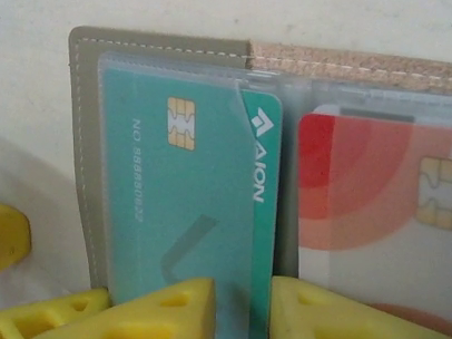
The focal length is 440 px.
Which direction, left or right, aligns the end effector with the teal credit card near x=192, y=139? Left.
I need the approach-axis distance from the fingertips to the teal credit card near x=192, y=139. Give it in cm. 2.4cm.
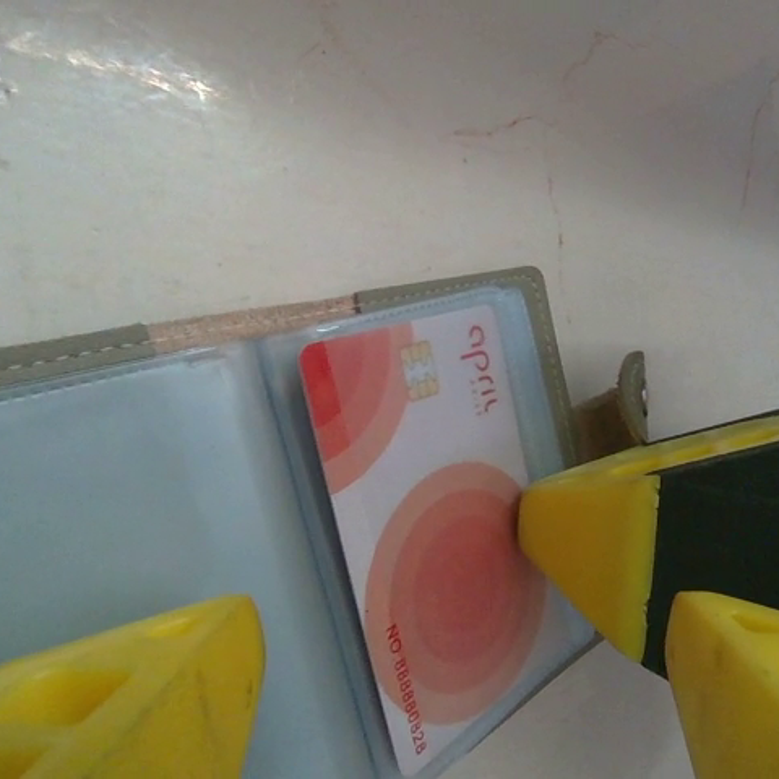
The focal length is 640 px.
Which direction, left or right, aligns the end effector with the red-dot card near x=411, y=401? Left.
I need the approach-axis distance from the fingertips to the red-dot card near x=411, y=401. Give it in cm. 4.7cm.
